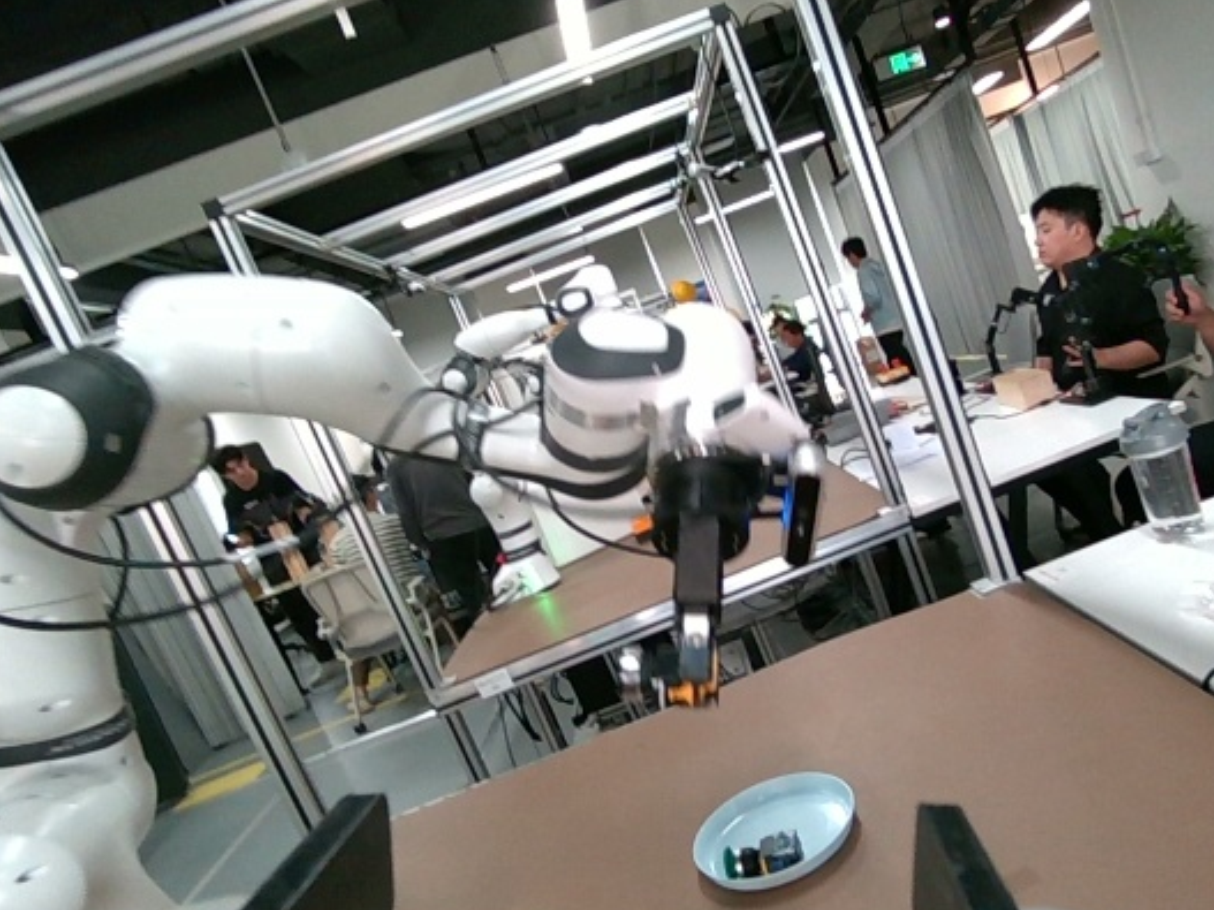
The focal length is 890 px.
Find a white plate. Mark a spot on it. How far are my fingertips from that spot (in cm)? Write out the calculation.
Where the fingertips would meet: at (661, 821), depth ≈ 16.4 cm
White plate: at (814, 805), depth ≈ 98.0 cm
Forward = object depth − fingertip depth = 98.0 − 16.4 = 81.6 cm
Right of the fingertips ≈ 11.5 cm
Down from the fingertips ≈ 28.0 cm
Straight-line distance = √(forward² + right² + down²) = √(81.6² + 11.5² + 28.0²) = 87.0 cm
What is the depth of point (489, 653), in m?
2.178
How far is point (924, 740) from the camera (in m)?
1.042
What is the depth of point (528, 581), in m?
2.602
